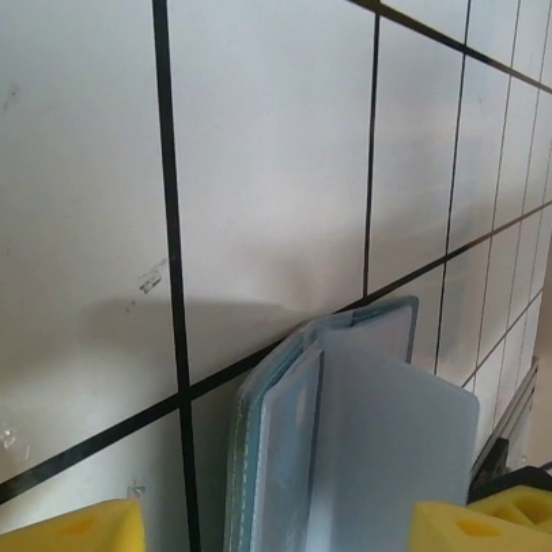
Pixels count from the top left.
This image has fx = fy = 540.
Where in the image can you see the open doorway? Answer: The camera can't see the open doorway from here.
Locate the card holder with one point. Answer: 271,408
